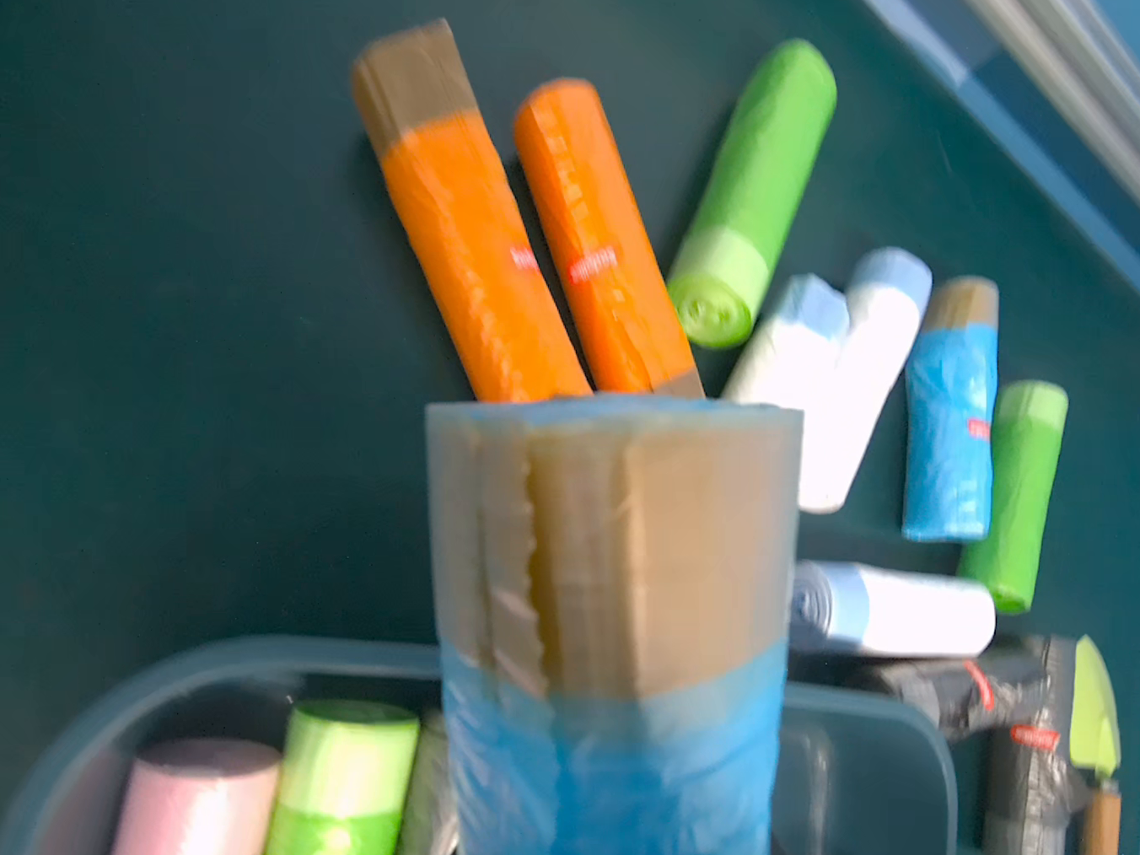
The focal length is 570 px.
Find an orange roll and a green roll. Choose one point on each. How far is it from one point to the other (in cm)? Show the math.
Orange roll: pixel (631, 336), depth ≈ 23.5 cm
Green roll: pixel (733, 241), depth ≈ 26.0 cm
Difference across the image ≈ 6.8 cm
Depth difference = 26.0 − 23.5 = 2.5 cm
Total distance = √(difference across the image² + depth difference²) = √(6.8² + 2.5²) = 7.2 cm
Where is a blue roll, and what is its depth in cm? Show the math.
Pixel: (952, 378)
Opposite edges: (948, 540), (953, 280)
Span in the image = √((953 − 948)² + (540 − 280)²) = 260 px
Real span ≈ 15.0 cm
Depth = focal length × real span / span in the image = 570 × 15.0 / 260 = 32.9 cm
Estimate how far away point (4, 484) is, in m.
0.18
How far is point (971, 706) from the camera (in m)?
0.32
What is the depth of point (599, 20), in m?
0.28
